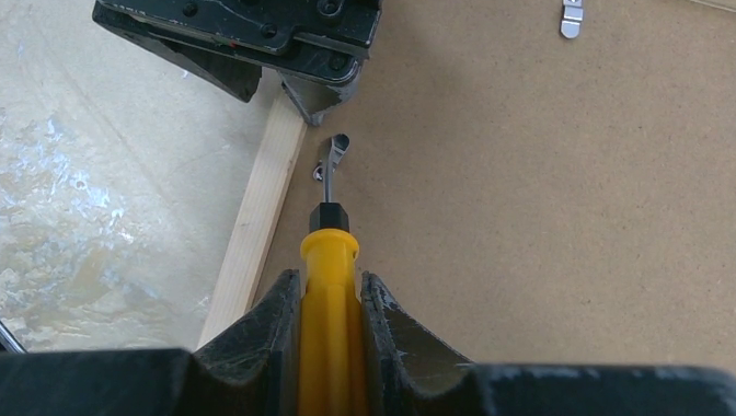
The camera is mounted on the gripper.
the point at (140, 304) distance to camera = 21 centimeters
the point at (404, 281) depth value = 20 centimeters
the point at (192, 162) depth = 21 centimeters
